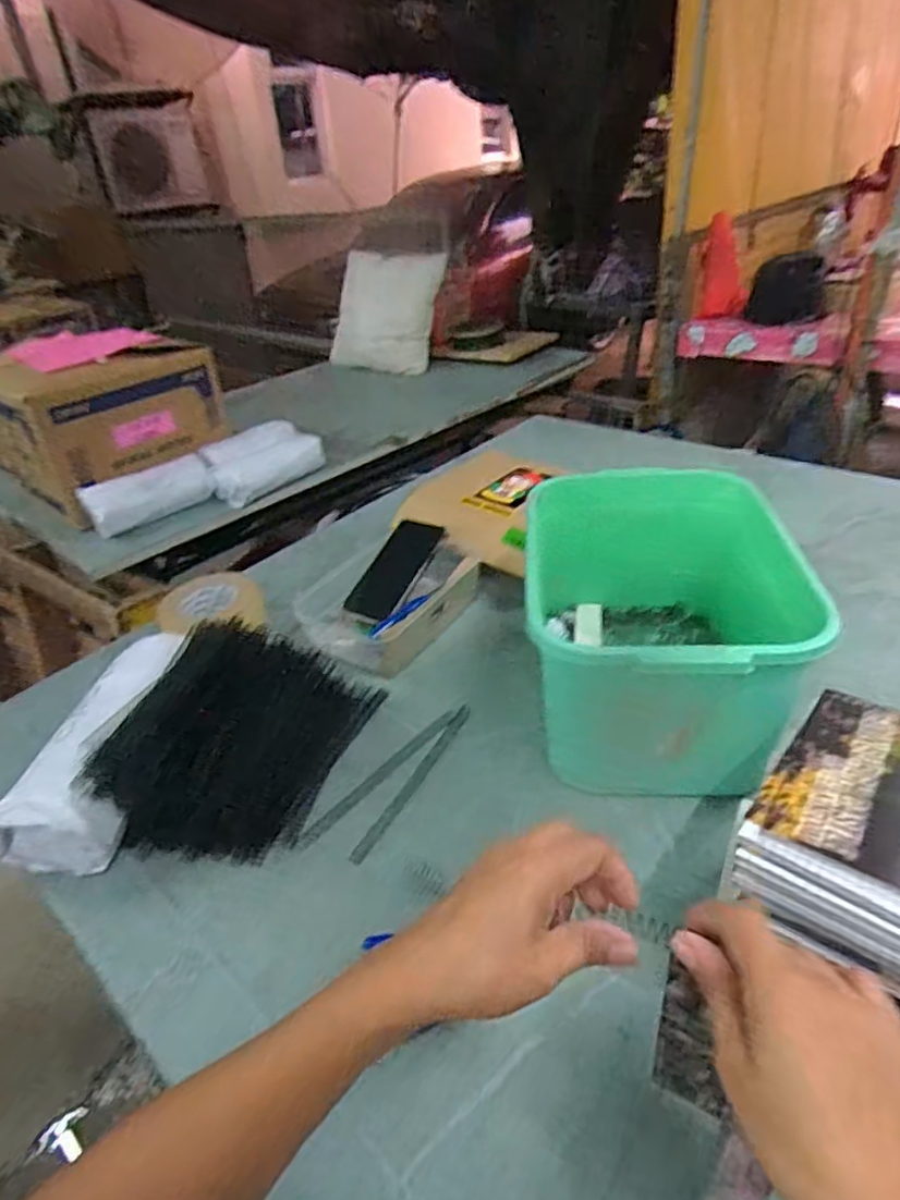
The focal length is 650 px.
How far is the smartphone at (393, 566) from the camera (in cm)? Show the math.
Opposite edges: (427, 523), (359, 621)
Actual size across the line of sight: about 15.6 cm
Apparent size = sqrt((427 - 359)^2 + (621 - 523)^2) = 119 px
Depth = focal length * actual size / apparent size = 650 * 15.6 / 119 = 85.2 cm
